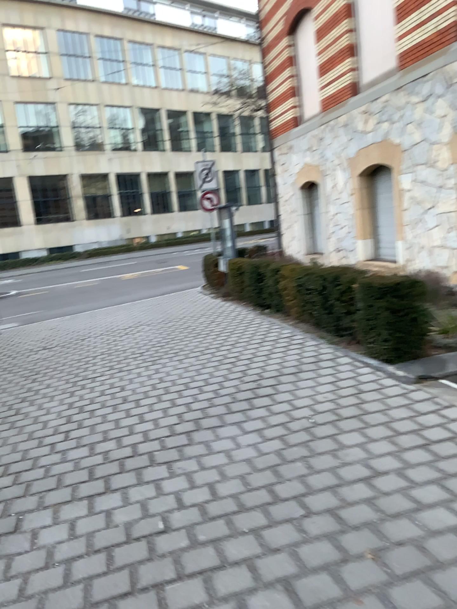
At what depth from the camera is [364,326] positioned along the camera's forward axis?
15.5 ft

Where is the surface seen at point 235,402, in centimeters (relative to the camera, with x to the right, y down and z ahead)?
(7, 87, 424)

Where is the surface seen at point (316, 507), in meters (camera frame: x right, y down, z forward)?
(0.45, 1.06, 2.56)

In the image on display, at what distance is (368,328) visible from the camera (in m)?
4.70

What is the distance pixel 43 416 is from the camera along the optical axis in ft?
14.6

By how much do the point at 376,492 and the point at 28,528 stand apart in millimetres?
1872

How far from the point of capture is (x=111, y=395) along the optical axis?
15.7 feet

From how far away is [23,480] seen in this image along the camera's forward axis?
10.9 feet

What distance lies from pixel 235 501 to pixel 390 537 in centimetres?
83

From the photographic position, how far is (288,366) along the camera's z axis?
4988 millimetres

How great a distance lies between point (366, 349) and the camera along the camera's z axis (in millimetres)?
4875

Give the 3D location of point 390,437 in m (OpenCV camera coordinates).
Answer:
(1.04, 0.89, 3.22)

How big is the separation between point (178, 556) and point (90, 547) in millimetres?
489

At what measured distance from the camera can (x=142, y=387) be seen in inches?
193

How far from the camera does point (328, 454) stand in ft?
10.2

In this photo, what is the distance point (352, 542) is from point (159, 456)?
154 centimetres

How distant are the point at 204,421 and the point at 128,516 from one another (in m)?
1.27

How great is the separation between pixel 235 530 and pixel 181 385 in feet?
7.98
